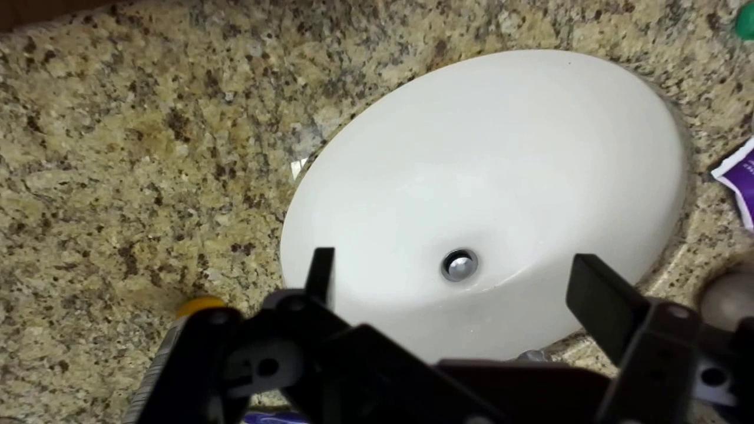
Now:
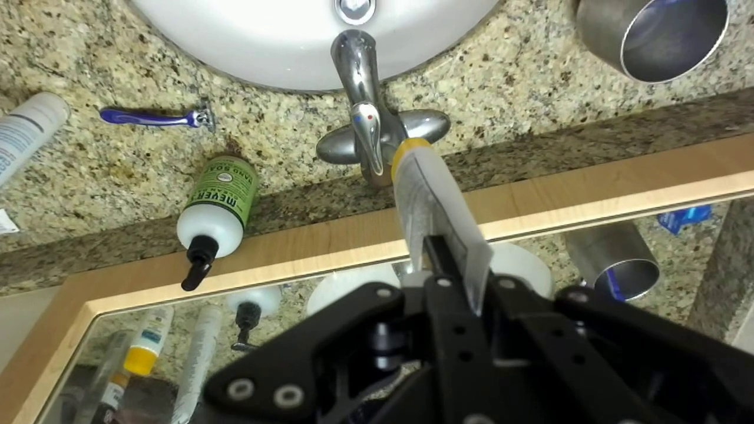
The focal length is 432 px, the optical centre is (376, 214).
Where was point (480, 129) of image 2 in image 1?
hidden
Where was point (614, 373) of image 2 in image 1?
on the gripper
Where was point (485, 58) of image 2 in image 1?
hidden
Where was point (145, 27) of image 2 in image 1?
hidden
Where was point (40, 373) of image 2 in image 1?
out of view
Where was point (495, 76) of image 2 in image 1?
hidden
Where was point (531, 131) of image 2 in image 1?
hidden
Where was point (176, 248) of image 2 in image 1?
out of view
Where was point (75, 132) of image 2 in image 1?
out of view
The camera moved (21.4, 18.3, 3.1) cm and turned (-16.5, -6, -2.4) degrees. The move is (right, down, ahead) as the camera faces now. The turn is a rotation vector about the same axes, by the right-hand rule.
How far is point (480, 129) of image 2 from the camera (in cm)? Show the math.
Match in image 1: hidden, so can't triangulate
Depth by eye ≈ 51.9 cm
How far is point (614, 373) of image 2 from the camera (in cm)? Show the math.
Match in image 1: it moves with the camera, so can't triangulate
Depth by eye ≈ 8.2 cm
